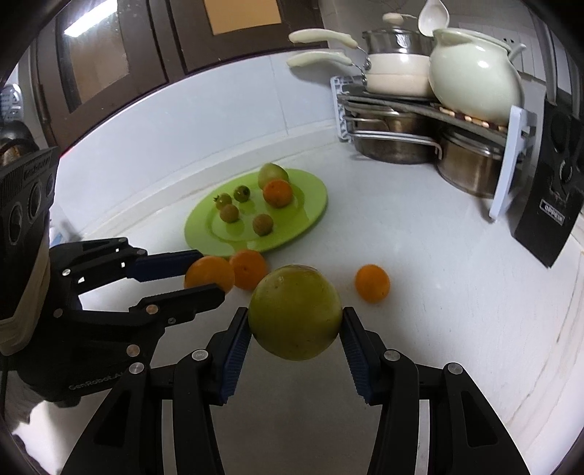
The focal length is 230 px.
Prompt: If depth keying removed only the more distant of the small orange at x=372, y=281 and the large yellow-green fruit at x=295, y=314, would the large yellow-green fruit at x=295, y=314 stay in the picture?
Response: yes

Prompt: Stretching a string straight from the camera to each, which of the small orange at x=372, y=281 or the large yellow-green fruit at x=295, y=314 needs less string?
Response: the large yellow-green fruit

